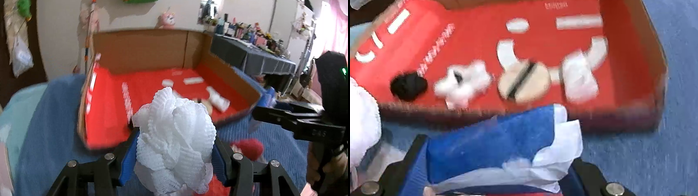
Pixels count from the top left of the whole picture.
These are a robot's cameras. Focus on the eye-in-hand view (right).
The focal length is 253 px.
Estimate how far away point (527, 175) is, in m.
0.089
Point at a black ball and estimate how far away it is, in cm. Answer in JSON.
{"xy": [407, 86], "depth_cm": 27.2}
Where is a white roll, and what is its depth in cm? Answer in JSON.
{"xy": [579, 76], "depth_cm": 21.7}
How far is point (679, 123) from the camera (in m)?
0.170
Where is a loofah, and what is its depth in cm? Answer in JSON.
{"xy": [351, 111], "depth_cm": 16.9}
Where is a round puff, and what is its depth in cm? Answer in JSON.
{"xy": [524, 80], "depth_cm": 24.5}
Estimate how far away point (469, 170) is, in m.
0.093
